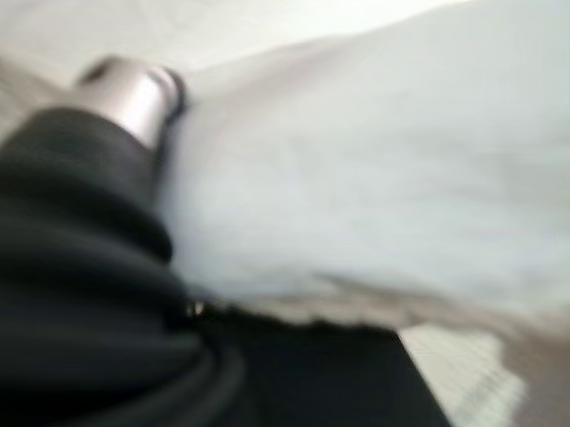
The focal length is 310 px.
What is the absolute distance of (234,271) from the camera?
0.262 ft

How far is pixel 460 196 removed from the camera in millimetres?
88

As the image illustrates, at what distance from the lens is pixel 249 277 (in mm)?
80

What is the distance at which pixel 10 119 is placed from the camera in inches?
14.30
